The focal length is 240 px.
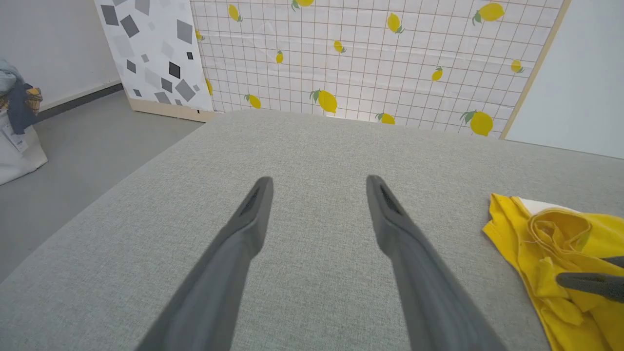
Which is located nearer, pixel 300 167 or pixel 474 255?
pixel 474 255

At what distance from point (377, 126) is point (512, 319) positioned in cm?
34.5

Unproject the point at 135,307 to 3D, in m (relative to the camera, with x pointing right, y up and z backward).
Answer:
(-0.145, -0.116, -0.187)

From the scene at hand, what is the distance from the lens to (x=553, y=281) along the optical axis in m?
0.174

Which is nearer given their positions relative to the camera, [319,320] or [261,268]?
[319,320]

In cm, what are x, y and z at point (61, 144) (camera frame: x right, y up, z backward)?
(-119.4, 11.1, -107.2)

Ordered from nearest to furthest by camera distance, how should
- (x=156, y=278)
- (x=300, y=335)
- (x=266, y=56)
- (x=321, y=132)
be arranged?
1. (x=300, y=335)
2. (x=156, y=278)
3. (x=321, y=132)
4. (x=266, y=56)

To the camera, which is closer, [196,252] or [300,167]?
[196,252]

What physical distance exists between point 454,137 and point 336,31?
604 mm

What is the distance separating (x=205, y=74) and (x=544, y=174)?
1160 millimetres

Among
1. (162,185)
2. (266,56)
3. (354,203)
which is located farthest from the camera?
(266,56)

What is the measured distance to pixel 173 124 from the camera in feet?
3.979

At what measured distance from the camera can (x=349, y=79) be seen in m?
0.904

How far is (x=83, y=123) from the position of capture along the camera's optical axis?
1.241 meters

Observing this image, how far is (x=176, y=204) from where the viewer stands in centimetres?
27.5

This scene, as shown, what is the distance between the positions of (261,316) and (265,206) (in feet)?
0.457

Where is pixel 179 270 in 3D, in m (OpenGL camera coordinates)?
(-0.120, -0.094, -0.212)

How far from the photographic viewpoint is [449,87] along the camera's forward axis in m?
0.831

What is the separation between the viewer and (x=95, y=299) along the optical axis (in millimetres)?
190

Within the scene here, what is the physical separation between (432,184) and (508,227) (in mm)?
89

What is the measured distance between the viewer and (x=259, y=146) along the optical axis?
374 millimetres

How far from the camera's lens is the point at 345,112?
981 mm

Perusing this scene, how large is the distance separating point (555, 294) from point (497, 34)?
83.9 centimetres
